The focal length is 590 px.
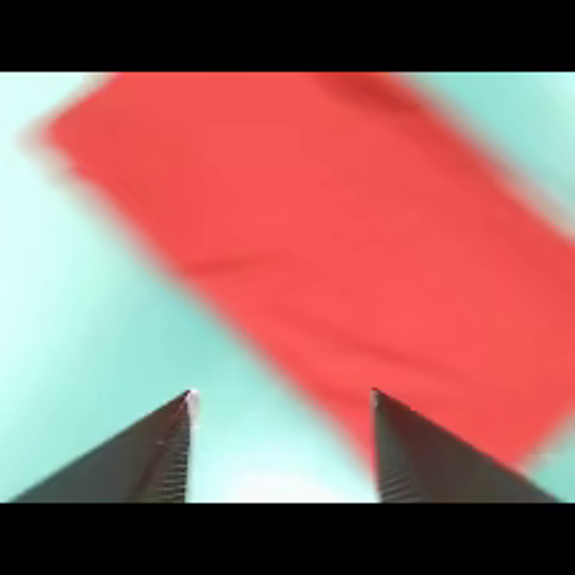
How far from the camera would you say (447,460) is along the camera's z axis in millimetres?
118

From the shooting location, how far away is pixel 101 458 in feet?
0.397

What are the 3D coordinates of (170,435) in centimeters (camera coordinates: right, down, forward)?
(-1.9, 2.7, 13.9)

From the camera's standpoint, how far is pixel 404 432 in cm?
13.6

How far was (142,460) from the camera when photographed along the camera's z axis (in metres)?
0.123

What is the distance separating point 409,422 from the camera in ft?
0.465

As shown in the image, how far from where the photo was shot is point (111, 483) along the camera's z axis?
0.370 ft

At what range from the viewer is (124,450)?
12.6 centimetres

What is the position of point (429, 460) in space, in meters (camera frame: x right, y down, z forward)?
(0.037, 0.029, 0.120)

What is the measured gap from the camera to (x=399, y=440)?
13.6cm

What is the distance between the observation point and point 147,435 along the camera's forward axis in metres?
0.135
